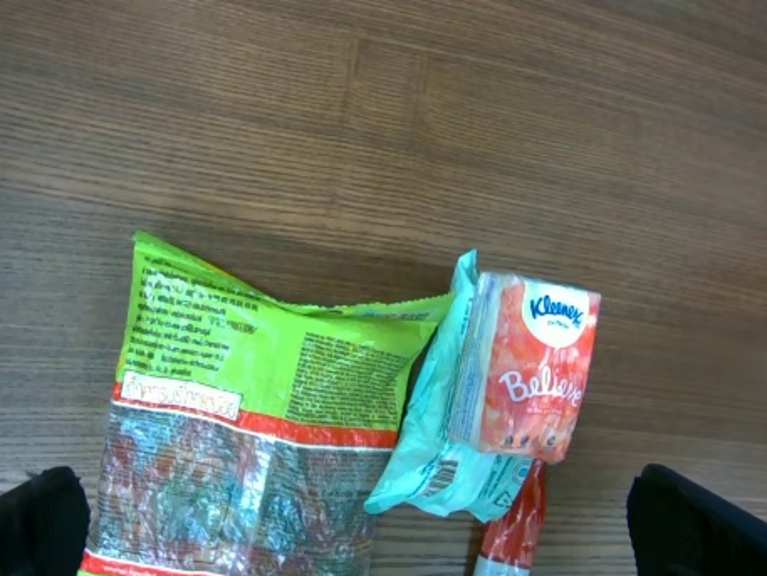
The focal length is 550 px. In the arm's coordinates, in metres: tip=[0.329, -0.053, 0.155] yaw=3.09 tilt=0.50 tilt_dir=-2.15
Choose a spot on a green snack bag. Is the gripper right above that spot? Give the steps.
Green snack bag: at (260, 385)
Going straight down, the gripper lands at: (271, 372)
Offset right in the image ≈ -0.004 m
Offset up in the image ≈ -0.005 m
Image right, in the arm's axes = (cos(yaw), sin(yaw)) = (cos(3.09), sin(3.09)) = (-0.999, 0.052)
Image up, in the arm's axes = (-sin(yaw), cos(yaw)) = (-0.052, -0.999)
Move = offset right × image right + offset up × image up = -0.004 × (-0.999, 0.052) + (-0.005) × (-0.052, -0.999) = (0.004, 0.005) m
Target = tip + move = (0.329, -0.053) + (0.004, 0.005) = (0.333, -0.048) m
Length of the move = √(0.004² + 0.005²) = 0.006 m
Lined up (within 0.02 m)? 0.006 < 0.02, so yes
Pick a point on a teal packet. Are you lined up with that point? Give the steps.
Teal packet: at (443, 477)
Going straight down, the gripper lands at: (271, 372)
Offset right in the image ≈ 0.078 m
Offset up in the image ≈ -0.049 m
Image right, in the arm's axes = (cos(yaw), sin(yaw)) = (cos(3.09), sin(3.09)) = (-0.999, 0.052)
Image up, in the arm's axes = (-sin(yaw), cos(yaw)) = (-0.052, -0.999)
Move = offset right × image right + offset up × image up = 0.078 × (-0.999, 0.052) + (-0.049) × (-0.052, -0.999) = (-0.075, 0.053) m
Target = tip + move = (0.329, -0.053) + (-0.075, 0.053) = (0.254, 0.000) m
Length of the move = √((-0.075)² + 0.053²) = 0.092 m
Lined up (within 0.02 m)? 0.092 ≥ 0.02, so no
